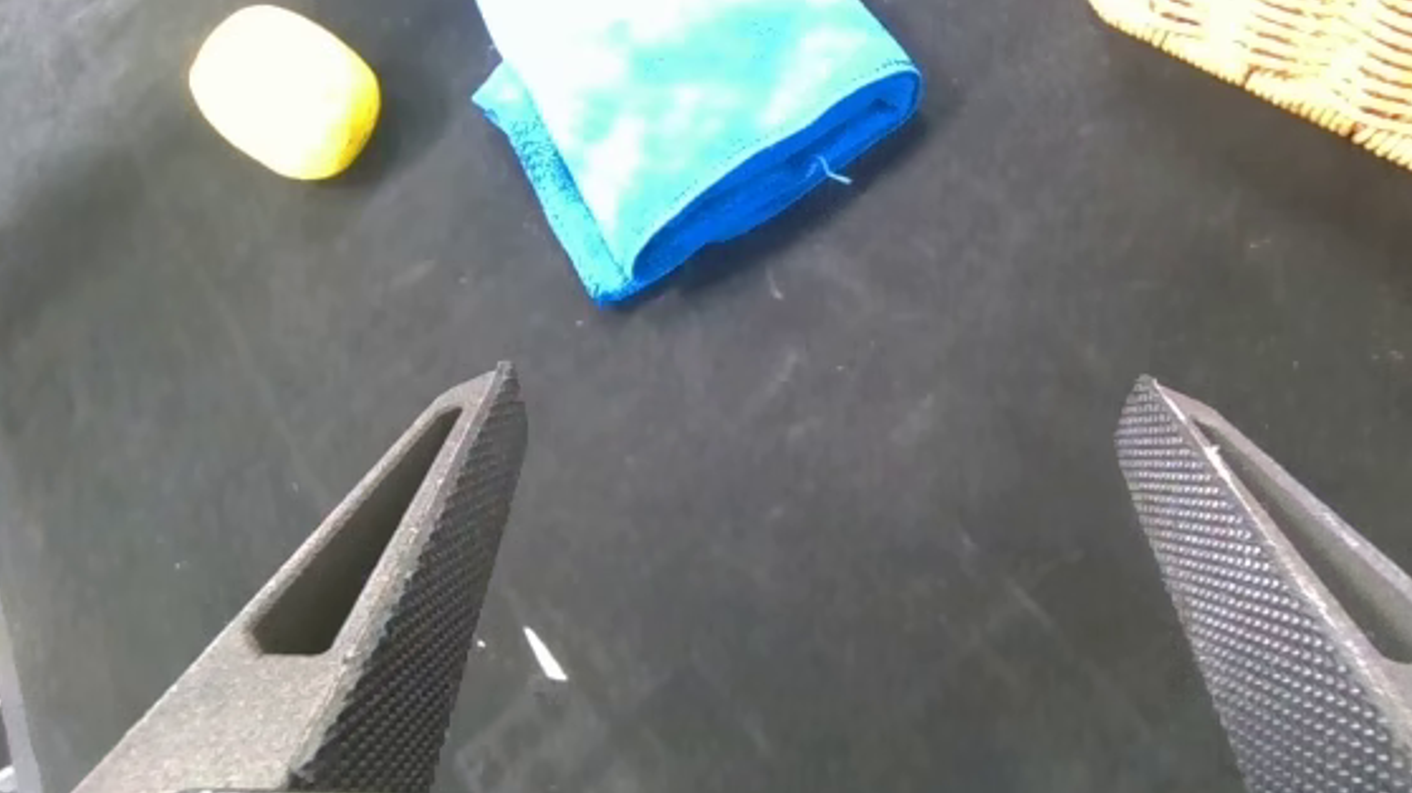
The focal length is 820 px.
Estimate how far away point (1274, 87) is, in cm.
22.8
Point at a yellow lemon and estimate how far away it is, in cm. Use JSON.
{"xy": [286, 87], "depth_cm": 32.9}
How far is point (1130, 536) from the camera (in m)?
0.210
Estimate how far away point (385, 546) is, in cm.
10.1
